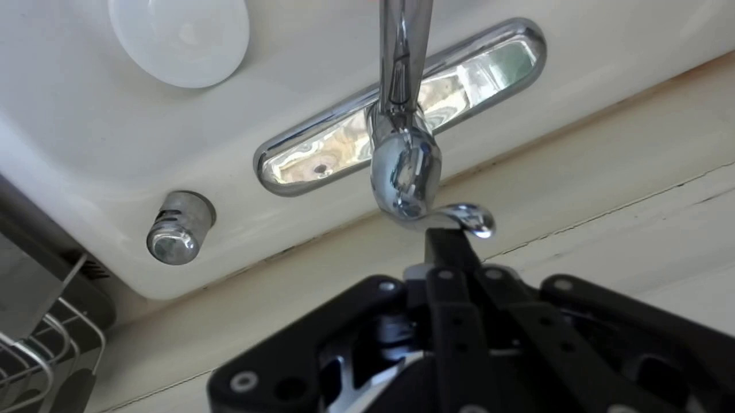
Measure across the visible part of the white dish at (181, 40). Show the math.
Real size ~ 13.0 cm
Edges: (120, 44), (248, 44)
Size in the image = 248 - 120 = 128 px
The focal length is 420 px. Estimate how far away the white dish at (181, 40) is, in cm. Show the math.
Depth = focal length * real size / size in the image = 420 * 13.0 / 128 = 42.7 cm
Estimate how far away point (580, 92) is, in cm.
34.6
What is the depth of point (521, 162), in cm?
37.1
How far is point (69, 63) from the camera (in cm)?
40.3
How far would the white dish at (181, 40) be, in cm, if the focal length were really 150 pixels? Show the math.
Depth = focal length * real size / size in the image = 150 * 13.0 / 128 = 15.2 cm
